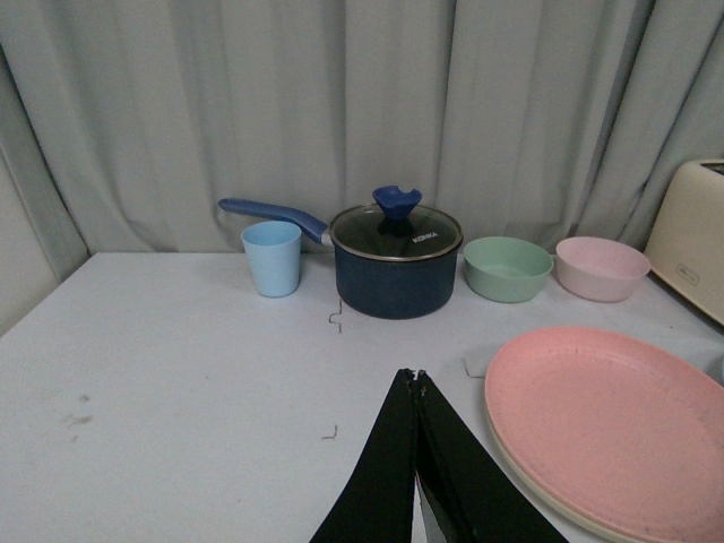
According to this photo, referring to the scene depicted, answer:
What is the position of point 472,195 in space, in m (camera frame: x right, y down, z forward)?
(0.155, -0.116, 0.631)

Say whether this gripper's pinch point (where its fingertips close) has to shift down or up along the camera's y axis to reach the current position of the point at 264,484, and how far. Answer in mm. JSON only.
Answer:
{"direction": "down", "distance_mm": 147}

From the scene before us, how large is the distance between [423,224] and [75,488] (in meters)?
0.453

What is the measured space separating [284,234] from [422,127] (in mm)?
229

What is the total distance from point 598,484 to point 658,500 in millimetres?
41

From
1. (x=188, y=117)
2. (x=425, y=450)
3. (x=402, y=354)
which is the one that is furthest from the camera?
(x=188, y=117)

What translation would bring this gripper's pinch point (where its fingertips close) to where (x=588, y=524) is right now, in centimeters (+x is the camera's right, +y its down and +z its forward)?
(15.1, 15.2, 21.3)

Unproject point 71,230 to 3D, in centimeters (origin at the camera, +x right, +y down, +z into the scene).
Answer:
(-43.0, -7.1, 66.4)

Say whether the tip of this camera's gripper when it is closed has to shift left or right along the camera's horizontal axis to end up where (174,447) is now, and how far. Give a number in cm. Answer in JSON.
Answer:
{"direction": "left", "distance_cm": 17.5}

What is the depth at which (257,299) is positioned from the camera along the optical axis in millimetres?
602

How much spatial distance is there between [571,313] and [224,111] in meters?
0.514

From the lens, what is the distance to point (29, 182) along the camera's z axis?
58.3 cm

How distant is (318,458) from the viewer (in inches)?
15.30

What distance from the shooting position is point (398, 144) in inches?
23.34

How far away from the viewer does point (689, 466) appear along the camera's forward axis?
1.210 feet

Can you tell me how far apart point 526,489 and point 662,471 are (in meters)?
0.114

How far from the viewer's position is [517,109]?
55.5cm

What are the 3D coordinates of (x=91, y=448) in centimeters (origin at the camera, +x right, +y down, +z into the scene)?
(-24.1, 15.2, 39.9)

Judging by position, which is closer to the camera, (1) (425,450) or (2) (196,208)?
(1) (425,450)

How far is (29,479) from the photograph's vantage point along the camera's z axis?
37.3 centimetres

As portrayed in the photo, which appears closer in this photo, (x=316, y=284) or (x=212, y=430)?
(x=212, y=430)

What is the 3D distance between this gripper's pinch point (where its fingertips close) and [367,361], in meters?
0.403

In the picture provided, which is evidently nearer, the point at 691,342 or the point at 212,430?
the point at 212,430

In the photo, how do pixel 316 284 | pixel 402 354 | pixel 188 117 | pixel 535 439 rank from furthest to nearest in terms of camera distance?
pixel 316 284, pixel 188 117, pixel 402 354, pixel 535 439

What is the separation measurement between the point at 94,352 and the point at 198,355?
12.2cm

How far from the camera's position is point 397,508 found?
0.204 feet

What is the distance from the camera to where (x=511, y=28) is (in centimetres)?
50.5
